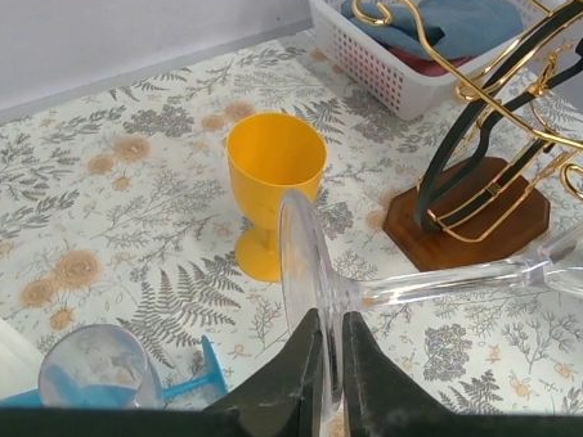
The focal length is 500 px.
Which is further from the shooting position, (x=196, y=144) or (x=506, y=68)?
(x=196, y=144)

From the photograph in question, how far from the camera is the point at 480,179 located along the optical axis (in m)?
0.63

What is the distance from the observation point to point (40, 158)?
611 millimetres

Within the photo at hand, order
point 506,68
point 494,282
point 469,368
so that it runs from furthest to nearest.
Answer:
point 469,368 → point 506,68 → point 494,282

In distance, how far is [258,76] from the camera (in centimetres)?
72.8

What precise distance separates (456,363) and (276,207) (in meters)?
0.25

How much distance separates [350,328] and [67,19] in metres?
0.63

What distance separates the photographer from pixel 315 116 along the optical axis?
0.69 meters

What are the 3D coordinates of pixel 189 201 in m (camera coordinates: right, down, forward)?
(-0.115, -0.019, 0.591)

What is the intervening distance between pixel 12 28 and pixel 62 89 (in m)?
0.10

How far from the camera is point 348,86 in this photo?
28.85 inches

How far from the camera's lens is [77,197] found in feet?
1.91

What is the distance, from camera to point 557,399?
18.80 inches

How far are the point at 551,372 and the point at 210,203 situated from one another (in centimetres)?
42.0

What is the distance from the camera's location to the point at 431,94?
0.64 metres

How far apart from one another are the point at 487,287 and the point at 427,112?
0.60m

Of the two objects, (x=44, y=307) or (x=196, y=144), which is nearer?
(x=44, y=307)

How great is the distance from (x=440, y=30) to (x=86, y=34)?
435mm

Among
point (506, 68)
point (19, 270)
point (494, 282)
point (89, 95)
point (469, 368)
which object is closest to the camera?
point (494, 282)

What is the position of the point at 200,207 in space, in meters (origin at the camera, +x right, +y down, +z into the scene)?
(-0.103, -0.012, 0.587)

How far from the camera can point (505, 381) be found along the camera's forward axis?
486mm

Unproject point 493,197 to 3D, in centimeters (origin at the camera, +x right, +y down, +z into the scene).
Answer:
(24.4, -2.6, 58.7)

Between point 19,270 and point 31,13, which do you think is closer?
point 19,270
